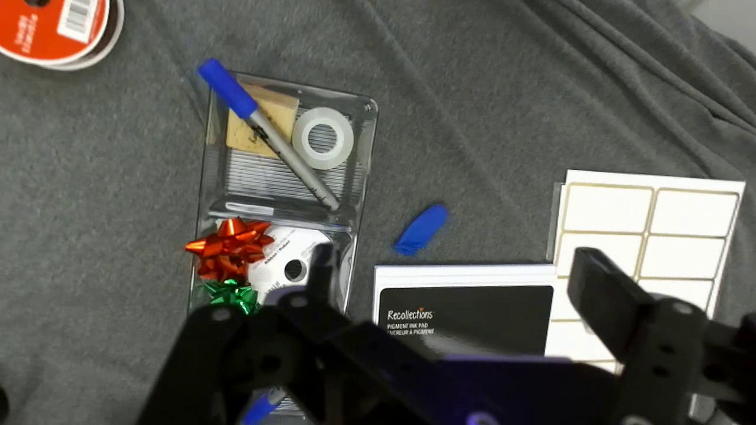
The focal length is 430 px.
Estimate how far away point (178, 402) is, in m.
0.080
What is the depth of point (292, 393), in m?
0.113
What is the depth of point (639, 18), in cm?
41.0
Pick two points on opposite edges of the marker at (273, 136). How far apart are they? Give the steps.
Physical size ≈ 16.2 cm
Edges: (204, 63), (338, 205)
Size in pixels = sqrt((338 - 204)^2 + (205 - 63)^2) = 195 px
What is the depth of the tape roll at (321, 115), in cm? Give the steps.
Physical size ≈ 5.3 cm
Edges: (301, 115), (345, 159)
Size in pixels = sqrt((345 - 301)^2 + (159 - 115)^2) = 62 px
Distance = focal length * physical size / size in pixels = 430 * 5.3 / 62 = 36.8 cm
